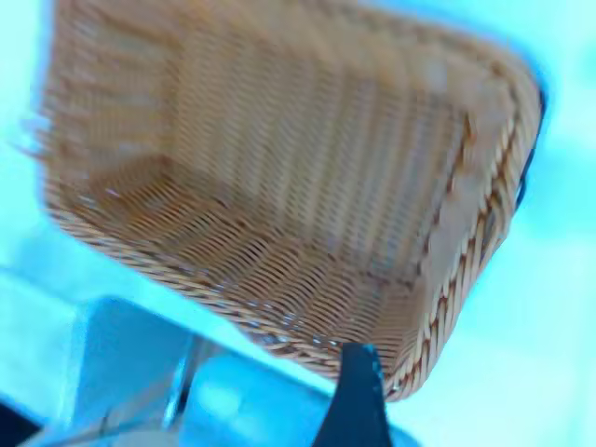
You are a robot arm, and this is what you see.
Query: Estimate the distance between the camera and the spot at pixel column 277, row 113. Give it in millimetres. Number only.
Result: 464
Query: Which would the camera see as farther away: the spot at pixel column 183, row 173 or the spot at pixel column 548, row 294?
Result: spot at pixel column 183, row 173
Query: distance from camera to the spot at pixel column 554, row 404 (millimetres)? Number only.
Result: 431
